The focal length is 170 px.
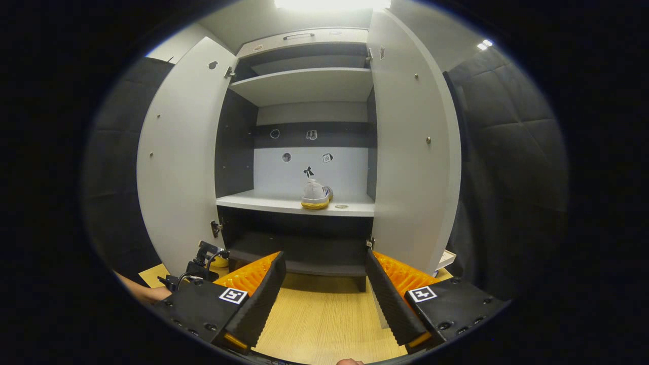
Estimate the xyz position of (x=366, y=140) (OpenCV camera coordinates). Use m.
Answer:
(0.165, -0.210, 0.620)

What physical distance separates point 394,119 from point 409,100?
0.07 m

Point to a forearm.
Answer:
(139, 291)

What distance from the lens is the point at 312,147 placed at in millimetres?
639

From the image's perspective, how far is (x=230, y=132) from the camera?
1.538 ft

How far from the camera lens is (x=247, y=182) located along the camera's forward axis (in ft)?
2.05

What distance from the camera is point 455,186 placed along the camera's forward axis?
0.364 ft

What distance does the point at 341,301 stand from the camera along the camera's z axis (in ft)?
1.15

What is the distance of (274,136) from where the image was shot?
0.64 meters

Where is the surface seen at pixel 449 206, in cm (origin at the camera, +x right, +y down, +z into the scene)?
(11.1, 2.0, 11.4)

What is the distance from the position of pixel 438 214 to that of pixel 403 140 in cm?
13.7

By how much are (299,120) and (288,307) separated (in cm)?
75.5

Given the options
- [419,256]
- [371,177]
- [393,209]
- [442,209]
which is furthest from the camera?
[371,177]

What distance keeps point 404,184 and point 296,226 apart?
549 millimetres

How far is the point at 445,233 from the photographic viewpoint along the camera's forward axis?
118 millimetres

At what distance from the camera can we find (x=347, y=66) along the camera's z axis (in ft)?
1.60

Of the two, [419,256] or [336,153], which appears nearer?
[419,256]

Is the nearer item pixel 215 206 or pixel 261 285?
pixel 261 285
